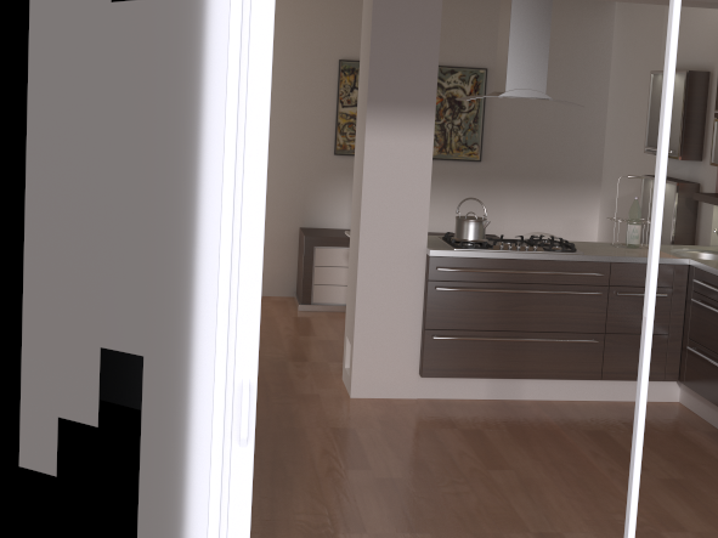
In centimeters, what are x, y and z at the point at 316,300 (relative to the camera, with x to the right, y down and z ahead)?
(-34, 25, 871)

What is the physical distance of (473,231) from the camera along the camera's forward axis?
6.31 m

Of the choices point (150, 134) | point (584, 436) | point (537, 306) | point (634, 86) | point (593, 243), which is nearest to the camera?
point (150, 134)

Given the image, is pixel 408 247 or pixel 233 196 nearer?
pixel 233 196

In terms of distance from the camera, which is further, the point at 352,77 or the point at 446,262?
the point at 352,77

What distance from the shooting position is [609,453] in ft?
18.5

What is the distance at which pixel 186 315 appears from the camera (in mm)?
2675

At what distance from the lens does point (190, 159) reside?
2.61 metres

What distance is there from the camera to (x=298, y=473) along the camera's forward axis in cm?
513

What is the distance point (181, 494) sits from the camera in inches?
108

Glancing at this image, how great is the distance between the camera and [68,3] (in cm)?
251

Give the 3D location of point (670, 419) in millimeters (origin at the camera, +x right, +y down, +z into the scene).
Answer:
(1806, 872, 6306)

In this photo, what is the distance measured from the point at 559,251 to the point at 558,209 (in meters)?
3.13

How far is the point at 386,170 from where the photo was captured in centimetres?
617

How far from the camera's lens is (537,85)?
6283 mm

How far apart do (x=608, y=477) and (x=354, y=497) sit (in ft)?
4.27

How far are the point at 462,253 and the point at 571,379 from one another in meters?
1.03

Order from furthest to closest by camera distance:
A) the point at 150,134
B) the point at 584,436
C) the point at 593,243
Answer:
the point at 593,243 > the point at 584,436 > the point at 150,134

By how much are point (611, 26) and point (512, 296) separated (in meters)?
3.87

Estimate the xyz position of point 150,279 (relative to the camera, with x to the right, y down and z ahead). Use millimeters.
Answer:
(-511, 26, 2648)

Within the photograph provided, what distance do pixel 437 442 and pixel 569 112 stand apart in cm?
449

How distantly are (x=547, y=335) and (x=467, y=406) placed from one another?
2.07ft

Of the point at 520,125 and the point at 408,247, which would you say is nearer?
the point at 408,247
